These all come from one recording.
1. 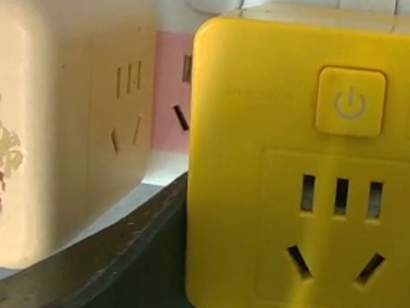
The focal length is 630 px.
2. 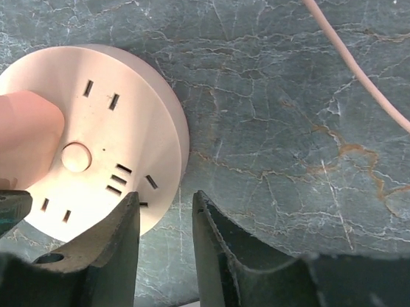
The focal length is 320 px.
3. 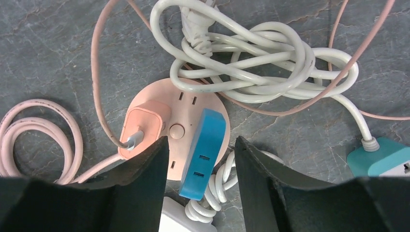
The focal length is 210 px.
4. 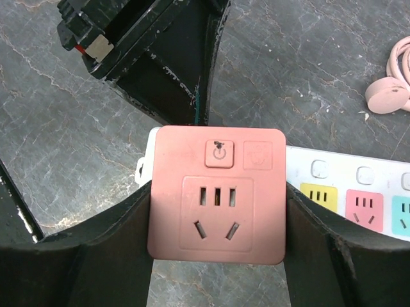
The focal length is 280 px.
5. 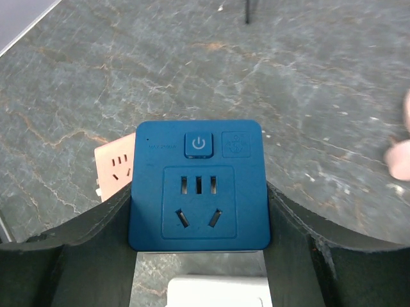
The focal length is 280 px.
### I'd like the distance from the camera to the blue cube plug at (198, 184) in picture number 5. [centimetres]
The blue cube plug at (198, 184) in picture number 5 is at a depth of 12.0 cm.

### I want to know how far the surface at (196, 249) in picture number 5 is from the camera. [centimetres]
The depth of the surface at (196, 249) in picture number 5 is 10.9 cm.

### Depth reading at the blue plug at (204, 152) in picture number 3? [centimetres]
The depth of the blue plug at (204, 152) in picture number 3 is 14.5 cm.

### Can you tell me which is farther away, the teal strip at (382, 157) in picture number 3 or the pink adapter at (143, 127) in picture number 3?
As for the teal strip at (382, 157) in picture number 3 and the pink adapter at (143, 127) in picture number 3, the farther away is the teal strip.

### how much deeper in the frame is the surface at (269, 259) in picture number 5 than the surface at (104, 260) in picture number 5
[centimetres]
The additional distance from the camera to the surface at (269, 259) in picture number 5, beyond the surface at (104, 260) in picture number 5, is 3.1 cm.

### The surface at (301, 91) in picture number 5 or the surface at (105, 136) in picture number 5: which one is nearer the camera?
In the comparison between the surface at (301, 91) in picture number 5 and the surface at (105, 136) in picture number 5, the closer to the camera is the surface at (301, 91) in picture number 5.

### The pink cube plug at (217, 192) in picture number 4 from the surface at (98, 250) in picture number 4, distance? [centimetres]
A string stretched from the pink cube plug at (217, 192) in picture number 4 to the surface at (98, 250) in picture number 4 would measure 5.7 cm.

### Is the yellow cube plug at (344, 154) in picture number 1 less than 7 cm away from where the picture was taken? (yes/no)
no

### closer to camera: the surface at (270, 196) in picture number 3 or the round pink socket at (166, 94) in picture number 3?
For the surface at (270, 196) in picture number 3 versus the round pink socket at (166, 94) in picture number 3, closer to the camera is the surface at (270, 196) in picture number 3.

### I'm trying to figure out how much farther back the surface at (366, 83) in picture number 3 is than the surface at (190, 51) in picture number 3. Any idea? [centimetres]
The surface at (366, 83) in picture number 3 is farther from the camera than the surface at (190, 51) in picture number 3 by 3.8 cm.

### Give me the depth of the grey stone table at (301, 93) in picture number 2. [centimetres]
The scene depth at the grey stone table at (301, 93) in picture number 2 is 15.5 cm.

